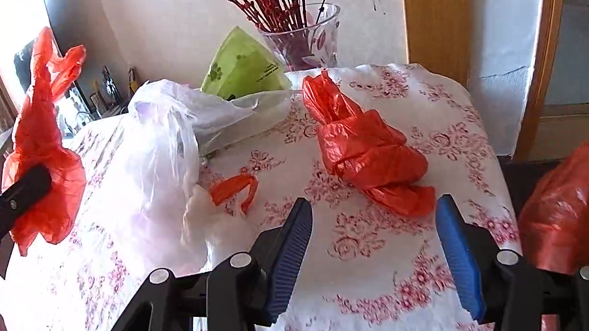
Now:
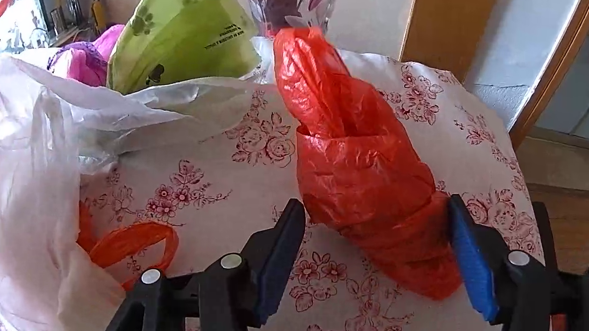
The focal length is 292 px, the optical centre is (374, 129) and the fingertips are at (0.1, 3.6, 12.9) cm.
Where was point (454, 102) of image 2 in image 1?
[418, 80]
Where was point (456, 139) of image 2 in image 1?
[422, 102]
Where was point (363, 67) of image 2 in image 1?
[355, 74]
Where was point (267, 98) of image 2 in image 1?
[300, 107]
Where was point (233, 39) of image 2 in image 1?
[273, 73]
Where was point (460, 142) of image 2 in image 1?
[425, 103]
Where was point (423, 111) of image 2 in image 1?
[398, 91]
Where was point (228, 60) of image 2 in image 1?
[272, 86]
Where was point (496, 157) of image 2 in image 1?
[451, 105]
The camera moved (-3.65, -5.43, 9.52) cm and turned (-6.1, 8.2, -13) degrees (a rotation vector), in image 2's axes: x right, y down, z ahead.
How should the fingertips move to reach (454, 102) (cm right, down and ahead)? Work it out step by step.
Same point in image 1: (418, 80)
Lens distortion: small
Corrected for the turn = (418, 80) rotated by (6.1, -8.2, 13) degrees = (390, 55)
Shift in x = 390 - 454 = -64 px
Pixels from centre = 390 - 374 = 16 px
Depth = (focal length · move right - pixels from centre · move ahead) / shift = (292 · (-3.65) - 16 · 9.52) / (-64) = (-1065.8 - 152.32) / (-64) = -1218.12 / (-64) = 19.0 cm
Right of the camera ≈ 5.4 cm
Down from the camera ≈ -1.8 cm
Offset = (right, down, depth) - fingertips = (5.4, -1.8, 19.0) - (0.1, 3.6, 12.9) = (5.3, -5.4, 6.1) cm
Between the fingers? no
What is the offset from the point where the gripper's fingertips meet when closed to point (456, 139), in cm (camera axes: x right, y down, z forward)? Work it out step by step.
Same point in image 1: (422, 102)
Lens distortion: small
Corrected for the turn = (422, 102) rotated by (6.1, -8.2, 13) degrees = (389, 78)
Shift in x = 389 - 456 = -67 px
Pixels from centre = 389 - 374 = 15 px
Depth = (focal length · move right - pixels from centre · move ahead) / shift = (292 · (-3.65) - 15 · 9.52) / (-67) = (-1065.8 - 142.8) / (-67) = -1208.6 / (-67) = 18.0 cm
Right of the camera ≈ 5.3 cm
Down from the camera ≈ 0.7 cm
Offset = (right, down, depth) - fingertips = (5.3, 0.7, 18.0) - (0.1, 3.6, 12.9) = (5.2, -2.9, 5.1) cm
Between the fingers? no
